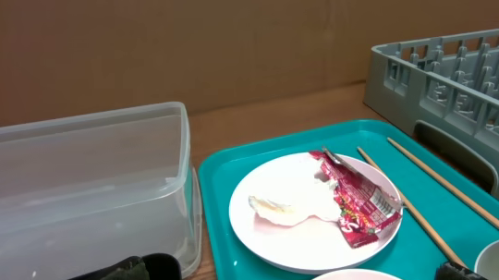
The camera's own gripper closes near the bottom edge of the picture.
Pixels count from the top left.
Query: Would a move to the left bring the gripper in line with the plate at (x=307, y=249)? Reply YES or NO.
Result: NO.
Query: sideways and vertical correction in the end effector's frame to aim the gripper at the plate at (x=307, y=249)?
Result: 1 cm right; 13 cm down.
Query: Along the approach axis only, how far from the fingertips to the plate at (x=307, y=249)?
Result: 16 cm.
